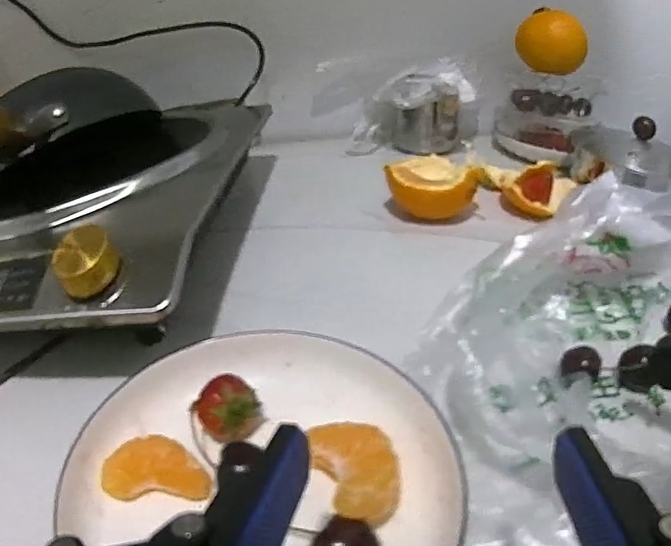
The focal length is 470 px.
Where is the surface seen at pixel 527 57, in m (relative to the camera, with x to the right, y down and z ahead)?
(0.230, -0.283, 0.509)

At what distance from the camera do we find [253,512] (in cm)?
8.3

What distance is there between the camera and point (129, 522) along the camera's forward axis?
179 millimetres

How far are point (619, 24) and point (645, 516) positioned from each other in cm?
79.9

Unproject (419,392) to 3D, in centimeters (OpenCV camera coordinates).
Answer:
(3.8, 5.5, 20.4)

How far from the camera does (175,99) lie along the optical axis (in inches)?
24.59

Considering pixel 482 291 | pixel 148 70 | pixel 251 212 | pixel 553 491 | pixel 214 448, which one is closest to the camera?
pixel 553 491

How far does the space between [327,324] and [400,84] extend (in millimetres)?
371

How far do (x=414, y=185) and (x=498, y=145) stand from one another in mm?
311

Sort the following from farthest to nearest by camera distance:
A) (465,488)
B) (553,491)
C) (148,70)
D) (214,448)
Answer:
(148,70), (214,448), (553,491), (465,488)

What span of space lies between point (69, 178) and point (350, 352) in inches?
11.20

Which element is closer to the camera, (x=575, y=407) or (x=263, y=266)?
(x=575, y=407)

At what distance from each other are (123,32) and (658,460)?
2.508 ft

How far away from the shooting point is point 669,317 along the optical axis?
267mm

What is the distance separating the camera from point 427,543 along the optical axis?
0.15 meters

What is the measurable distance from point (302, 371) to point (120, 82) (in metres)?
0.41

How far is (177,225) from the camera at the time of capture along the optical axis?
0.27 m

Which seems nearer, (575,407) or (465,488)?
(465,488)

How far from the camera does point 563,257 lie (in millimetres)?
280

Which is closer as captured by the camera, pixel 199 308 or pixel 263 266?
pixel 199 308

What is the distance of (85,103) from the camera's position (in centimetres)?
39.6

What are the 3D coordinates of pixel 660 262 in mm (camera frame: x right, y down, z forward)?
(241, -13, 284)

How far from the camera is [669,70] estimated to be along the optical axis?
0.61 metres
